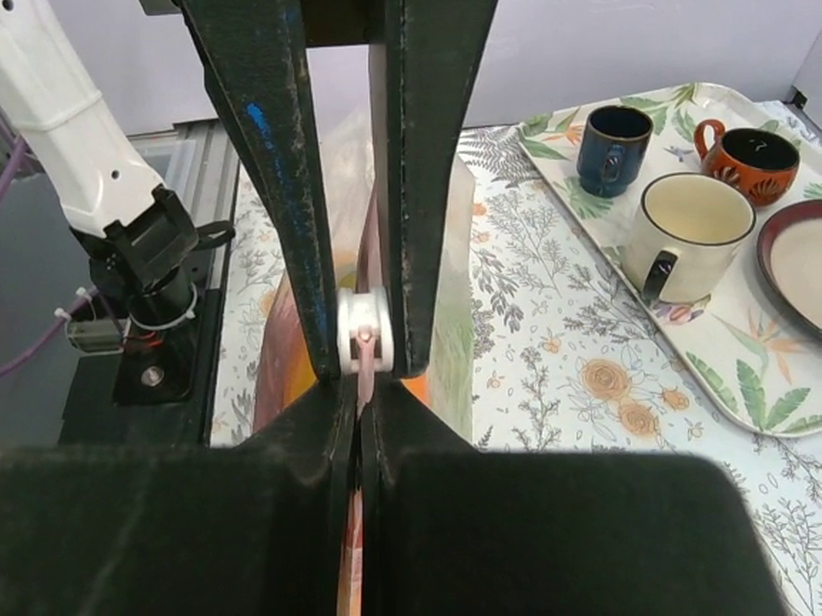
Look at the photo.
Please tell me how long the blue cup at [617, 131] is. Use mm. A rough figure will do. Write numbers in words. Ninety-three millimetres.
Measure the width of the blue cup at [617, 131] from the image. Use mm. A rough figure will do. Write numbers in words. Sixty-three millimetres.
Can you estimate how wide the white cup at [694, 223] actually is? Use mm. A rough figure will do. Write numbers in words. Eighty-six millimetres.
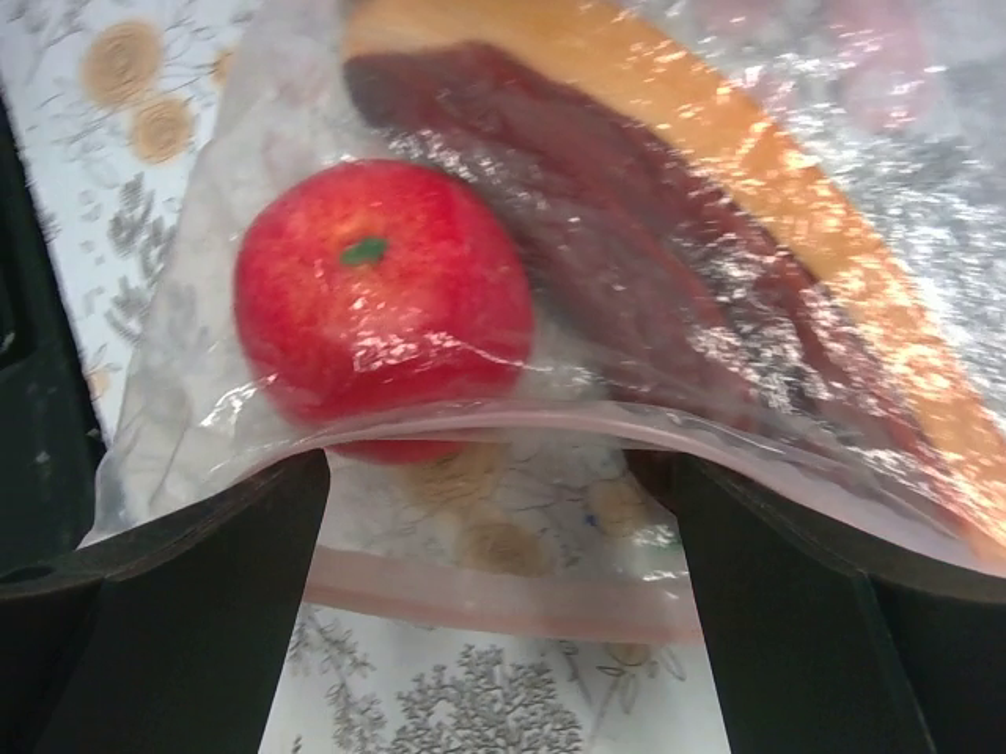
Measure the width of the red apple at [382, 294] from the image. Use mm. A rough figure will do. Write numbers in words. Seventy-two millimetres.
